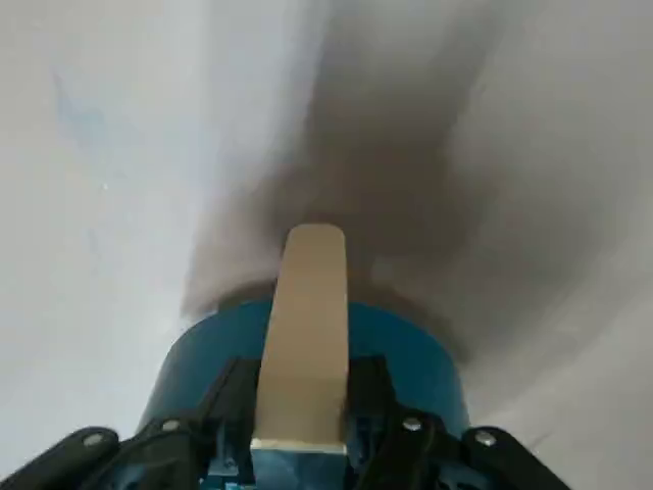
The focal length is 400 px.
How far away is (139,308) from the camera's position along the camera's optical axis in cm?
28.5

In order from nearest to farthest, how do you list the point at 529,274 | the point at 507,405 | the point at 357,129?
the point at 357,129
the point at 529,274
the point at 507,405

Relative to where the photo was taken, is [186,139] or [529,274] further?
[529,274]

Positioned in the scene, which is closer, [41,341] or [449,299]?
[449,299]

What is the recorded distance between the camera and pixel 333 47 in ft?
0.574

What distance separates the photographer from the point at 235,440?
10.3cm

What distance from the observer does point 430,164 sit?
0.680 feet

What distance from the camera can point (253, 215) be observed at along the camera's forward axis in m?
0.232

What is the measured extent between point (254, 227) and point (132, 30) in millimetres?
114

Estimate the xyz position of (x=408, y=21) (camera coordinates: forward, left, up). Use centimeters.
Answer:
(16.7, -3.4, 9.7)

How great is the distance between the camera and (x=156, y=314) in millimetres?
288

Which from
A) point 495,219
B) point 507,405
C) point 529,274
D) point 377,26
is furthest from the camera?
point 507,405

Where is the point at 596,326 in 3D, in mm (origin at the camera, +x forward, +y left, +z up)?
(275, -187, -54)

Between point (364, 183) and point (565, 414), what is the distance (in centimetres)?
29.3

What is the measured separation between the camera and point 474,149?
201 mm

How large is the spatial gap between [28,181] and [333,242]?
0.598ft

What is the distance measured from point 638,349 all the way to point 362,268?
0.714ft

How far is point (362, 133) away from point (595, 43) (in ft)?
0.351

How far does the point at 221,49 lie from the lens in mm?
178

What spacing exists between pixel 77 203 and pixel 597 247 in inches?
12.25

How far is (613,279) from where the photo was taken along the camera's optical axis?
0.248 m

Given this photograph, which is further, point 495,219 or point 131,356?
point 131,356

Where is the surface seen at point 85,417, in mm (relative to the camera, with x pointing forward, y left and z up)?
(383, 240, -165)
